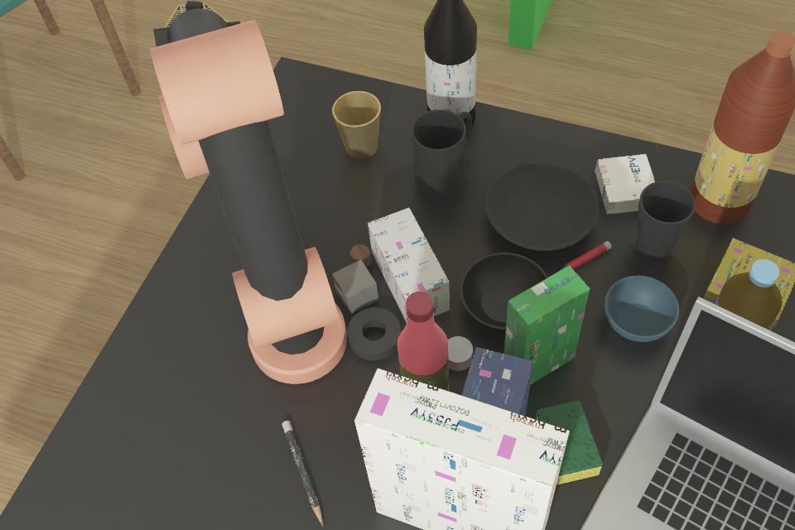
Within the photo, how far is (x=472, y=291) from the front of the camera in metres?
1.25

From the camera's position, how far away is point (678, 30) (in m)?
2.47

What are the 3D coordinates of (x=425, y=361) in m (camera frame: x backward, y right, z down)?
(-1.051, 0.032, 0.112)

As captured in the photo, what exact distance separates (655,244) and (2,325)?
151.9 centimetres

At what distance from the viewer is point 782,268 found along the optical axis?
47.42 inches

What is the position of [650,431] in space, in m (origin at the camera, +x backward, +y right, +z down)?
(-1.127, 0.314, 0.207)

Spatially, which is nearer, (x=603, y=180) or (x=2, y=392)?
(x=603, y=180)

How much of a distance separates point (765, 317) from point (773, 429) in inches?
5.08

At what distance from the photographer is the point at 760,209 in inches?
51.80

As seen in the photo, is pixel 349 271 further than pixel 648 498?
Yes

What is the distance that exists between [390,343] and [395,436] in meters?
0.35

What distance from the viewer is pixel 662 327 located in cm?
120.7

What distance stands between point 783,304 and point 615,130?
1183 mm

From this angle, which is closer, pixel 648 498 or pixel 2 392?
pixel 648 498

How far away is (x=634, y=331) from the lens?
3.983ft

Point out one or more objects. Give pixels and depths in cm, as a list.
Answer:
- cylinder (460, 353): 118.9 cm

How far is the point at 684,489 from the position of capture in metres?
1.08

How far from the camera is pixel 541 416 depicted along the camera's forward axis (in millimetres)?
1122
